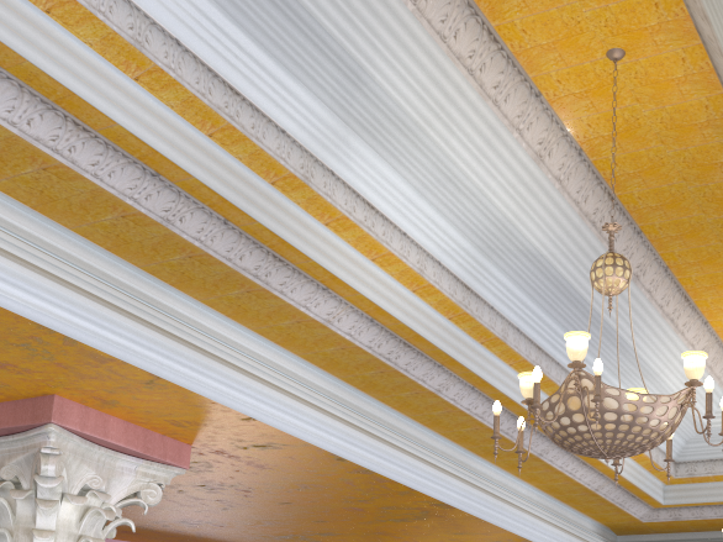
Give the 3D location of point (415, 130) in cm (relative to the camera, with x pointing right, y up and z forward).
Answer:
(27, 66, 540)

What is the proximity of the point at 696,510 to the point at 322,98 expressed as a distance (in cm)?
659

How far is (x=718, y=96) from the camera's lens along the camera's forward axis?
5754 millimetres

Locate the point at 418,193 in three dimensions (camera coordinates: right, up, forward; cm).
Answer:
(31, 40, 589)

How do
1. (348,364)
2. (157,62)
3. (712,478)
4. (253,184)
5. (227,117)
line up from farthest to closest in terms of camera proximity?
(712,478) > (348,364) > (253,184) > (227,117) > (157,62)

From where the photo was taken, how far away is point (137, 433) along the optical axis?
20.2 feet

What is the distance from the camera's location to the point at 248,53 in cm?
486

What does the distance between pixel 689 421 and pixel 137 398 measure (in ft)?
18.0

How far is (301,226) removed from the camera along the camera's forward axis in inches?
215

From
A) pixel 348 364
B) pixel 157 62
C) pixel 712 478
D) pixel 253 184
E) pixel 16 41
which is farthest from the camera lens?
pixel 712 478

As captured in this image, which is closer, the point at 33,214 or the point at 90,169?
the point at 90,169

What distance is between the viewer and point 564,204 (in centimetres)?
644

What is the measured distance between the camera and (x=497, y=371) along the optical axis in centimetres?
712

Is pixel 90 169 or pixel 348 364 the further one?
pixel 348 364

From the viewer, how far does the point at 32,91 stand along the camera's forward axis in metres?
4.37

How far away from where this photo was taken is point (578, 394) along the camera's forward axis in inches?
178

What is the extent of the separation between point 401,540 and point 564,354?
249 cm

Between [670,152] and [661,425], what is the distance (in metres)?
2.23

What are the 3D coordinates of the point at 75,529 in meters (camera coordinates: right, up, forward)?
(-1.61, -1.44, 5.93)

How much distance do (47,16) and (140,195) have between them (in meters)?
0.88

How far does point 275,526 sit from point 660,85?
16.2ft

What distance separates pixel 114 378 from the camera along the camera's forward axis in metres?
5.39

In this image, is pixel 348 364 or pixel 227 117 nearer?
pixel 227 117
